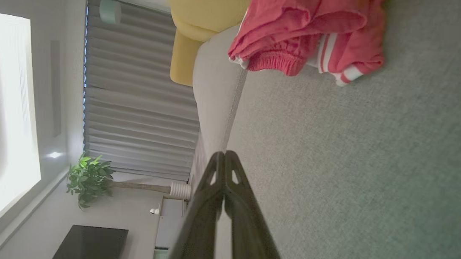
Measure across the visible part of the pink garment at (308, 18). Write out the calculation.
Real span ≈ 10.7 cm
Edges: (248, 9), (383, 30)
Apparent span = √((383 - 248)² + (30 - 9)²) = 137 px
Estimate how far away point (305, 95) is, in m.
0.20
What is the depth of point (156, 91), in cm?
369.9
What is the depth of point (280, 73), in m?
0.25
